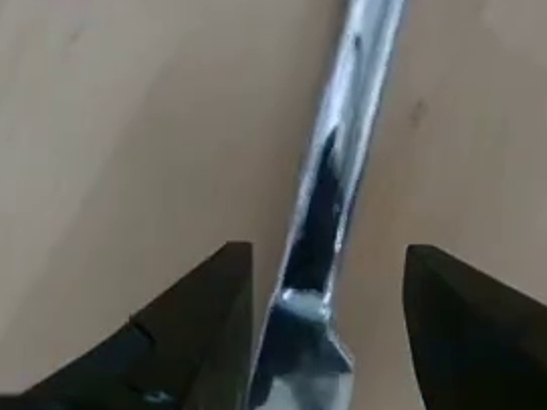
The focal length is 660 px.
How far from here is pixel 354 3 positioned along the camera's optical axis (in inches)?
4.81

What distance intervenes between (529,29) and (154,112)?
0.246 feet

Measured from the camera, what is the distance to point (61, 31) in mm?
119

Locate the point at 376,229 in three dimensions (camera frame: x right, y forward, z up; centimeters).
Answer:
(2.0, 12.7, -0.5)

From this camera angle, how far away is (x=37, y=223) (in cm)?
12.0

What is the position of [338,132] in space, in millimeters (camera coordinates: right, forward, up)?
(12, 123, 14)

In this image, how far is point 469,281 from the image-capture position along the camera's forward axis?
9.0cm

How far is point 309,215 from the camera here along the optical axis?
123mm

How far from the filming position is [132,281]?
0.123 m

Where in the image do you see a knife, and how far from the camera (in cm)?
(354, 95), 12.3 cm

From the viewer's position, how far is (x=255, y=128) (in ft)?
0.406

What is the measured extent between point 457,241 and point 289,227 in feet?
0.109

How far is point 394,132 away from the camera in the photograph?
4.99 inches

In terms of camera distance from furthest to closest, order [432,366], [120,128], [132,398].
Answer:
[120,128] > [432,366] > [132,398]

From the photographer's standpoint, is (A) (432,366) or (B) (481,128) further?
(B) (481,128)

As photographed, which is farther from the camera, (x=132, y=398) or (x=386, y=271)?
(x=386, y=271)

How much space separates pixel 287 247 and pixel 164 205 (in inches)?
0.96

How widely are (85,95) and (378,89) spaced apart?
55mm
